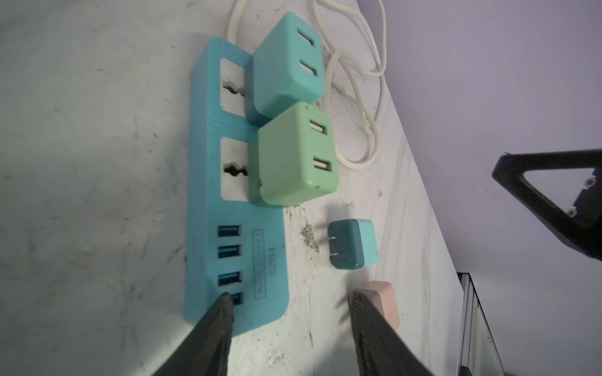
Please state how far the teal plug at 286,65 has to travel left/right, up/down and forward/back, in directions relative to the camera, to get to the green plug at 293,156.
=> 3 mm right, 42 mm down, 7 mm back
with the gripper stationary, does the blue socket strip at 234,227 need to move left to line up with it?
=> No
With respect to the blue socket strip at 234,227, does the green plug at 293,156 appear down or up in the frame?
=> Up
